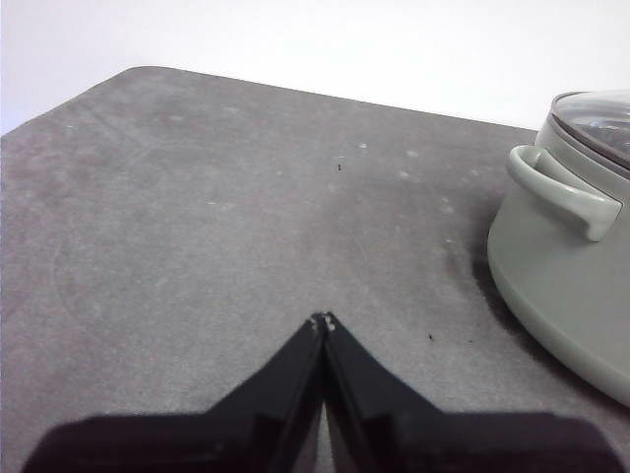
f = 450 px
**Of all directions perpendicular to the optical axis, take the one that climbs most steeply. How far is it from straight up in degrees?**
33°

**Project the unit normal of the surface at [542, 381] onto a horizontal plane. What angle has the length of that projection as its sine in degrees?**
0°

